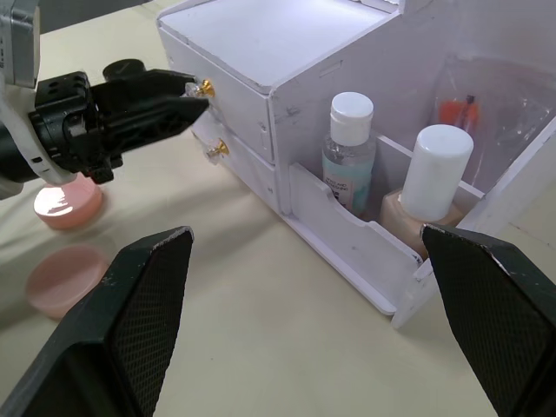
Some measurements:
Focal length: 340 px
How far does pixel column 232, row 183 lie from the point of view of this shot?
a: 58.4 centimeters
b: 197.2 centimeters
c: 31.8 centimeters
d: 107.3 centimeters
c
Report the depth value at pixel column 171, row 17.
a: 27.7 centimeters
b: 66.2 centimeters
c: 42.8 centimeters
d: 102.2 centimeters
a
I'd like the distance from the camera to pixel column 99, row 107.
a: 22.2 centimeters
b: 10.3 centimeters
a
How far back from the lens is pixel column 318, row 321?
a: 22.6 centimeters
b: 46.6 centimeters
a
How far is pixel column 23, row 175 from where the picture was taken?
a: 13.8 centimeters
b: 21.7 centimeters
b
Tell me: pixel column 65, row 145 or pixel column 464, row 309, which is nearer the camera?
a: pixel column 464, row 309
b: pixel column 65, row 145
a
